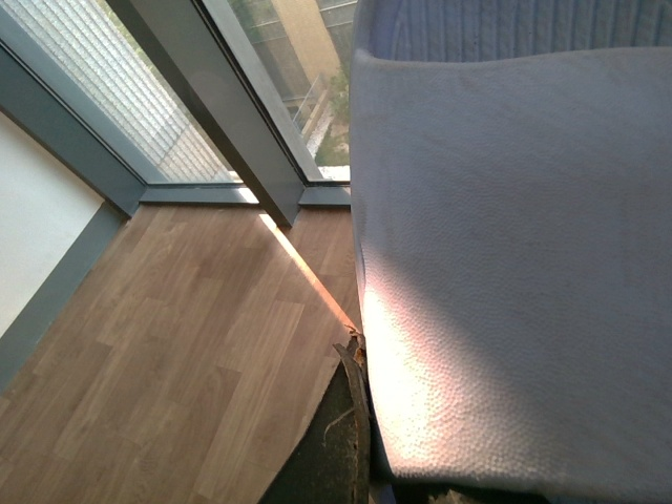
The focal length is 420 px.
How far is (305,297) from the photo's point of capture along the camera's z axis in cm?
107.6

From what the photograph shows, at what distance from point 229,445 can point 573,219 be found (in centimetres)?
98.2

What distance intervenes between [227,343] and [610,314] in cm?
109.8

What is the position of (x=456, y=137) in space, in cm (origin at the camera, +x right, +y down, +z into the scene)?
(2.1, -2.1, 7.3)

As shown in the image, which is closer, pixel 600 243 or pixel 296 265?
pixel 600 243

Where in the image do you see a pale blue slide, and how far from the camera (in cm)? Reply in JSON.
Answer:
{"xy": [516, 263], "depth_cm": 6.6}

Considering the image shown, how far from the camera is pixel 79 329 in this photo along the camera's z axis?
1376 millimetres

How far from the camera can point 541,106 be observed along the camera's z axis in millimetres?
73

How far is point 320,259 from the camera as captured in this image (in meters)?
1.146

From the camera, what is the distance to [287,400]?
3.029 feet

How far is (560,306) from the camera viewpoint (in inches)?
2.50

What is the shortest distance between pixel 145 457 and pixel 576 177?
1145mm

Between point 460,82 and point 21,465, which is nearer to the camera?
point 460,82

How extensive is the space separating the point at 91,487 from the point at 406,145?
4.045ft

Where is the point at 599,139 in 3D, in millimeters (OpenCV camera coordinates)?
(44, -20, 69)

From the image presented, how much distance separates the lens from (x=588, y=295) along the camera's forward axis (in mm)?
64

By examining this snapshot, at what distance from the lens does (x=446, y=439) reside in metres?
0.065
